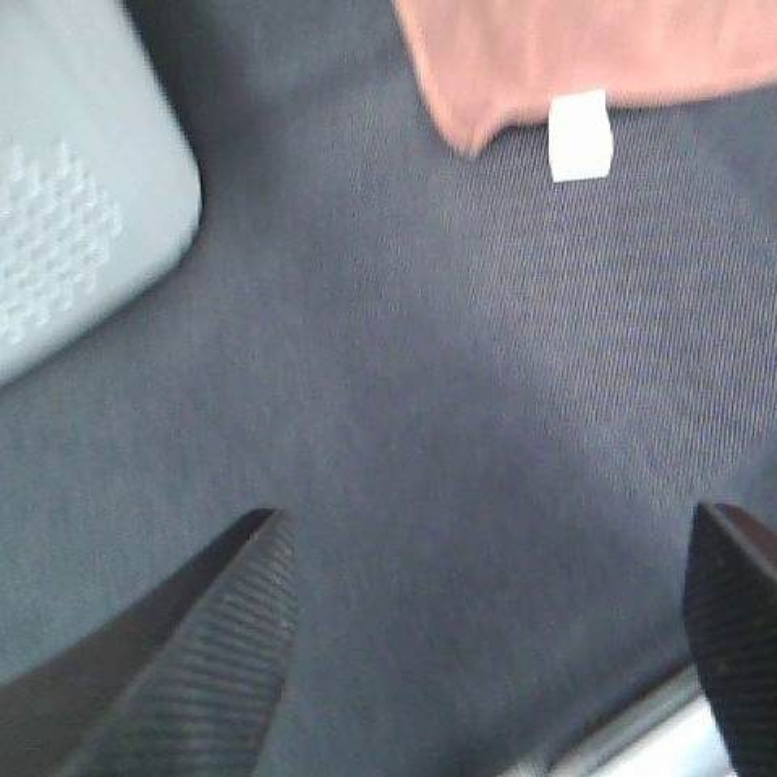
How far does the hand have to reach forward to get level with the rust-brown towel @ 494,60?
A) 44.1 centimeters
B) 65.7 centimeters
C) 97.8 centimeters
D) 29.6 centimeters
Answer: D
